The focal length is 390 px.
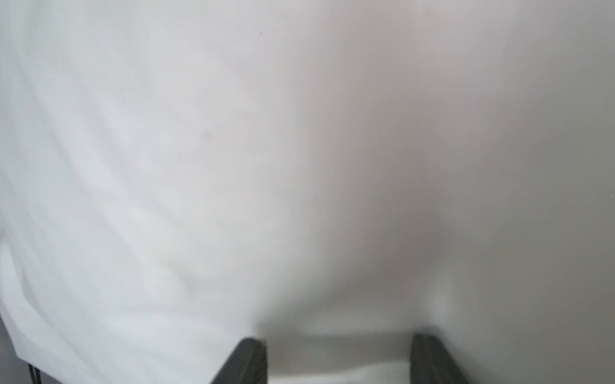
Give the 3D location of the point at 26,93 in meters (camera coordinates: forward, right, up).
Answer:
(0.087, -0.059, 0.020)

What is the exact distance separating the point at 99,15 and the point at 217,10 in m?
0.024

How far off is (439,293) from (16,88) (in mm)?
102

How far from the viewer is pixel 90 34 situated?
0.070 meters

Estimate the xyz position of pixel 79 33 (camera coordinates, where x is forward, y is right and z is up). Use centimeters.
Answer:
(7.1, -4.1, 2.7)

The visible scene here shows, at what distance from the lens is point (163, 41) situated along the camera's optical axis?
64 millimetres

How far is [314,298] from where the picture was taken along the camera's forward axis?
3.92 inches

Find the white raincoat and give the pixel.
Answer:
[230, 98]

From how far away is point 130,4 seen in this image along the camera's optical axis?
64mm

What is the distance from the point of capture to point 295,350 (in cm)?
10.9

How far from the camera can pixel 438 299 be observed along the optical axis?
0.090m

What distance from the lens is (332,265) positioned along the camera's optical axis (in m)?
0.093

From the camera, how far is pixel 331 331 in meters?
0.103
